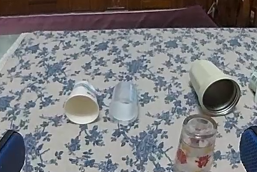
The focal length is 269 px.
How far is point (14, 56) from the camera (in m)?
0.819
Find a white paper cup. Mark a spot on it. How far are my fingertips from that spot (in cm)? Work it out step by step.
Where the fingertips would meet: at (132, 125), depth ≈ 13.1 cm
White paper cup: at (82, 101), depth ≈ 52.8 cm
Forward = object depth - fingertip depth = 52.8 - 13.1 = 39.7 cm
Right of the fingertips ≈ -10.2 cm
Down from the fingertips ≈ 5.9 cm
Distance = √(forward² + right² + down²) = √(39.7² + (-10.2)² + 5.9²) = 41.4 cm
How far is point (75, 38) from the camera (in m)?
0.946
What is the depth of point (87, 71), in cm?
74.0
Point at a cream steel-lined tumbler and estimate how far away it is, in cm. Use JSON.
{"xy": [213, 87], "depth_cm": 57.4}
